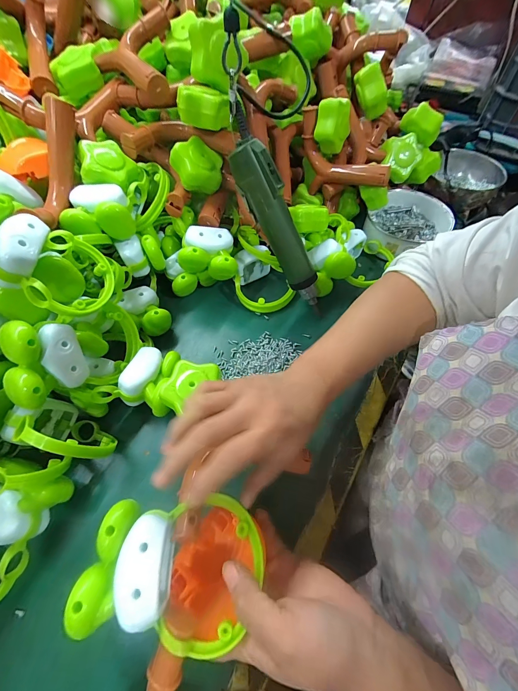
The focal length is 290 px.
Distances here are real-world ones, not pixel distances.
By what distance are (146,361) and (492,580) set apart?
351mm

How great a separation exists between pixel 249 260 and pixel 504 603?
0.435m

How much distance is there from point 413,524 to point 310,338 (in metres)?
0.279

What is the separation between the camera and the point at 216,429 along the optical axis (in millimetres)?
221

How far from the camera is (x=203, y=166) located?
38.2cm

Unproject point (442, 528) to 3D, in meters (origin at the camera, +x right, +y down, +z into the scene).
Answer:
(0.114, 0.114, 0.184)

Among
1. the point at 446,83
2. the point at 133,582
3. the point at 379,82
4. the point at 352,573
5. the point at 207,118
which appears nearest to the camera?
the point at 133,582

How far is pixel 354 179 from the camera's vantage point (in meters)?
0.457

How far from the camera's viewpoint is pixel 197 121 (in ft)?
1.167

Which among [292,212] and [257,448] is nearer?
[257,448]

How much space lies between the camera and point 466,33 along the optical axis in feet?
2.227

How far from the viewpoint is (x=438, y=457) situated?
0.203 meters

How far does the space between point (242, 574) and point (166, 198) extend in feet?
1.378

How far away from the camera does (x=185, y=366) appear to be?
0.324 meters

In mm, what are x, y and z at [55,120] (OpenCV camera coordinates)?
(-227, -252, 329)

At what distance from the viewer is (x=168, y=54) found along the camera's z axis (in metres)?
0.417

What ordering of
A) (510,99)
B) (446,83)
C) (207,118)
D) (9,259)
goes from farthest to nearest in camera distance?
(446,83), (510,99), (207,118), (9,259)

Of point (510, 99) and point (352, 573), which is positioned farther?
point (510, 99)

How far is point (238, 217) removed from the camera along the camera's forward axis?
457mm

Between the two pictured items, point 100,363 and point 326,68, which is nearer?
point 100,363

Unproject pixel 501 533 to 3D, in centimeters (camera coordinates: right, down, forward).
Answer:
(13.1, 10.2, 16.0)

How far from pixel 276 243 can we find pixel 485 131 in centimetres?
51.0

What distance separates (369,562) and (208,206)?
0.468m
